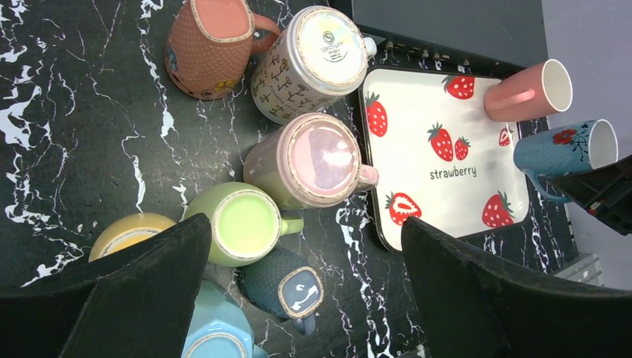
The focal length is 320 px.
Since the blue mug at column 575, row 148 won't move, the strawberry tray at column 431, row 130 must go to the right in the image to meet it.
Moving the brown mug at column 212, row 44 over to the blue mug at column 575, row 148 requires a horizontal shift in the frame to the right.
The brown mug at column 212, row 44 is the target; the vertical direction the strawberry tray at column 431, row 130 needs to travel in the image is up.
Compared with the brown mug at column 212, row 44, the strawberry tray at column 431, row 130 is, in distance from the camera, farther.
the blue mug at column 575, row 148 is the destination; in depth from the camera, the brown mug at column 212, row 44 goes farther
